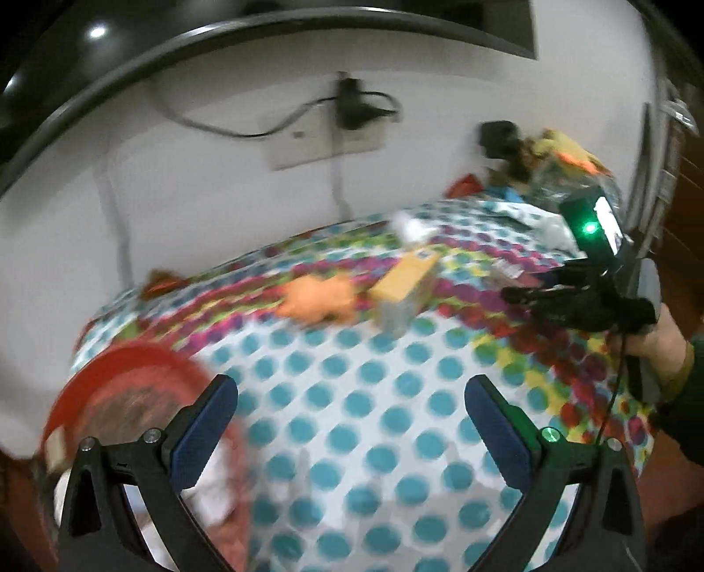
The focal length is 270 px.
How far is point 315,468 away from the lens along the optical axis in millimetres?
172

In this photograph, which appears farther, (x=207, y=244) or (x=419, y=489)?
(x=207, y=244)

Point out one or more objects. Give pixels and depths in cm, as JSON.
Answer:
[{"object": "orange toy", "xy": [319, 299], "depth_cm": 25.5}, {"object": "yellow box", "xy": [405, 286], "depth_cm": 23.3}, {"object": "red tray", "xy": [128, 383], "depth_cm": 23.1}]

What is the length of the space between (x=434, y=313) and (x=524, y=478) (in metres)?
0.225

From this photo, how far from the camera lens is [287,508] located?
148 millimetres

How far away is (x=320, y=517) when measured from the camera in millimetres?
143

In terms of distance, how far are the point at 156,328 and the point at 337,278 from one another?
0.842 ft

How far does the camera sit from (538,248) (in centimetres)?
33.5

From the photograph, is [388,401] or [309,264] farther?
[309,264]

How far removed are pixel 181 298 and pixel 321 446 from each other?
11.50 inches

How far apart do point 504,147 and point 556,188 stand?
15.9 centimetres

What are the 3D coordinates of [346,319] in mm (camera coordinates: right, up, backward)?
(-5, -22, -278)

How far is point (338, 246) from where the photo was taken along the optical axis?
0.382 metres

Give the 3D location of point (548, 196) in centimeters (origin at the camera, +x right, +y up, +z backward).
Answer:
(39.5, 20.3, -40.5)

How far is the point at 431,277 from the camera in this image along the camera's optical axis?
0.263 meters

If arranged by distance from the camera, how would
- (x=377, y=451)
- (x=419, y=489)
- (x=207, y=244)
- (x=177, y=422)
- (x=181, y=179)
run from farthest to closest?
(x=207, y=244) > (x=181, y=179) > (x=377, y=451) > (x=419, y=489) > (x=177, y=422)

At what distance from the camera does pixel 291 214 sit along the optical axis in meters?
0.391

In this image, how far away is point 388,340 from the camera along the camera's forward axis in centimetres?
25.4
